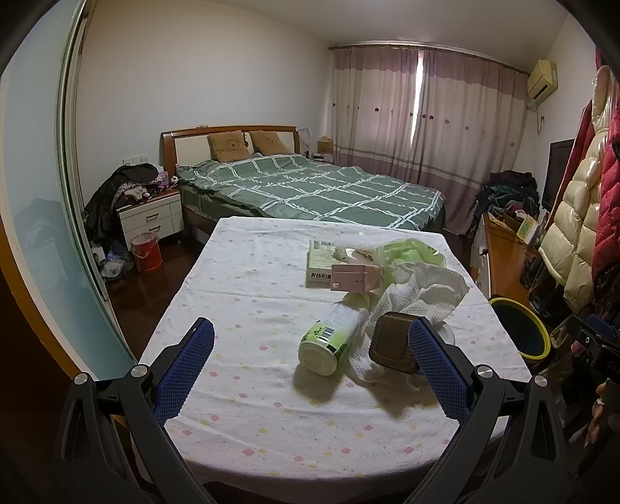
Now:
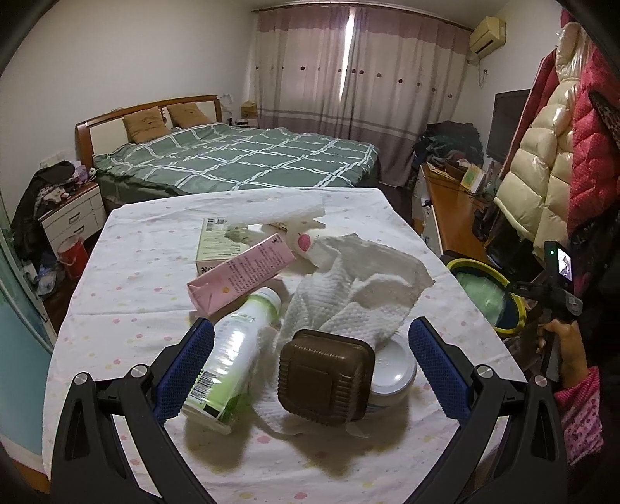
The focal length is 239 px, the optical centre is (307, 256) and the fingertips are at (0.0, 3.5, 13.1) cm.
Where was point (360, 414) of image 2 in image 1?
[416, 369]
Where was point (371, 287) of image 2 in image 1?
[431, 291]
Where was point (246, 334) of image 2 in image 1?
[352, 311]
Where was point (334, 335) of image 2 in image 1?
[408, 314]
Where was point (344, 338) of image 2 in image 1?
[415, 316]
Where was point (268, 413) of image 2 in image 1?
[357, 366]
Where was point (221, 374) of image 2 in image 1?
[338, 329]
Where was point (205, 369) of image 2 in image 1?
[328, 326]
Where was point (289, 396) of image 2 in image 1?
[377, 350]
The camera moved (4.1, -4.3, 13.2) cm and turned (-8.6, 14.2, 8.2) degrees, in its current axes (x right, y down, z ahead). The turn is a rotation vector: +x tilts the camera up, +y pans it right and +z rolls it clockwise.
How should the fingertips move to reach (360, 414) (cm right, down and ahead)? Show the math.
In image 1: (416, 369)
Lens distortion: too large to triangulate
Depth ≈ 14.3 cm
Right of the camera ≈ 3.9 cm
Down from the camera ≈ 11.5 cm
Offset = (right, down, depth) - fingertips = (3.9, 11.5, 14.3) - (0.0, 3.5, 13.1) = (3.9, 8.0, 1.2) cm
Is that point where the fingertips would close? no
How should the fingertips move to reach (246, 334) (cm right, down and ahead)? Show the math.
In image 1: (352, 311)
Lens distortion: small
With the camera's turn undone = (352, 311) rotated by (8.6, -14.2, -8.2) degrees = (297, 271)
Parallax in y = 271 - 334 = -63 px
Pixels from centre = 271 - 256 = 15 px
Depth = (focal length * move down - pixels from centre * move ahead) / parallax = (239 * (-4.3) - 15 * 13.2) / (-63) = (-1027.7 - 198) / (-63) = -1225.7 / (-63) = 19.5 cm
Right of the camera ≈ -5.3 cm
Down from the camera ≈ 6.8 cm
Offset = (right, down, depth) - fingertips = (-5.3, 6.8, 19.5) - (0.0, 3.5, 13.1) = (-5.3, 3.3, 6.4) cm
Is that point where the fingertips would close? no
